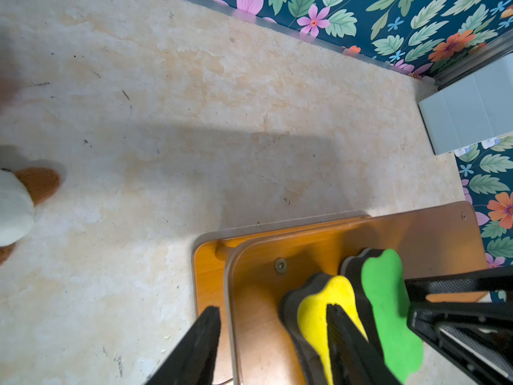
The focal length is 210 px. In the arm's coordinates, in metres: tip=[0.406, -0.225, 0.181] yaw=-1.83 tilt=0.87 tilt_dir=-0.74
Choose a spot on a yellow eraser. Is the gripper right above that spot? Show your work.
Yellow eraser: pixel (315, 309)
Spot straight below the gripper: (257, 306)
Gap right in the image ≈ 0.023 m
Gap up in the image ≈ 0.000 m
Image right, in the arm's axes = (cos(yaw), sin(yaw)) = (cos(-1.83), sin(-1.83)) = (-0.256, -0.967)
Image up, in the arm's axes = (-sin(yaw), cos(yaw)) = (0.967, -0.256)
Move = gap right × image right + gap up × image up = 0.023 × (-0.256, -0.967) + 0.000 × (0.967, -0.256) = (-0.006, -0.022) m
Goal = tip + move = (0.406, -0.225) + (-0.006, -0.022) = (0.400, -0.247) m
Distance to move = √((-0.006)² + (-0.022)²) = 0.023 m
Lined up (within 0.02 m)? 0.023 ≥ 0.02, so no
